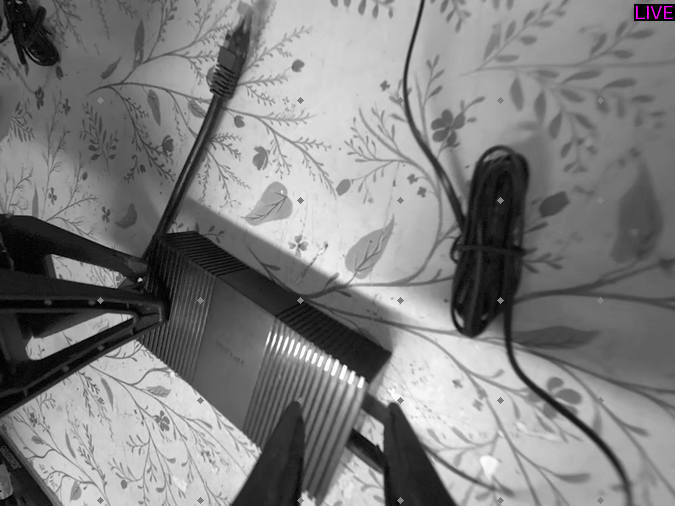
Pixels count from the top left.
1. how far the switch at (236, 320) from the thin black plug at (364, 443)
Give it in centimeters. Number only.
8.5
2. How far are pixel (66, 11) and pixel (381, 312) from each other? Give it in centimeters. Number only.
31.9
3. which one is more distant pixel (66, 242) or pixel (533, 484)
pixel (66, 242)
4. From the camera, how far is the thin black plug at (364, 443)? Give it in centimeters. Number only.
15.2
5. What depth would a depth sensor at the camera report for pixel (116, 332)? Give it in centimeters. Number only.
15.8
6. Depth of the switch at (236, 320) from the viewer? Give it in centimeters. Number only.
14.8
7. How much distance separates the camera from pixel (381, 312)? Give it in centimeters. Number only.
14.2
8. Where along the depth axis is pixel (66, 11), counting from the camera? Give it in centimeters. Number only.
23.4
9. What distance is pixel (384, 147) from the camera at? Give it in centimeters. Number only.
13.3
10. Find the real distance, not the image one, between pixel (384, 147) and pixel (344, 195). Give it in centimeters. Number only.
2.8
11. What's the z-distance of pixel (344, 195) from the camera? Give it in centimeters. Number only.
14.4
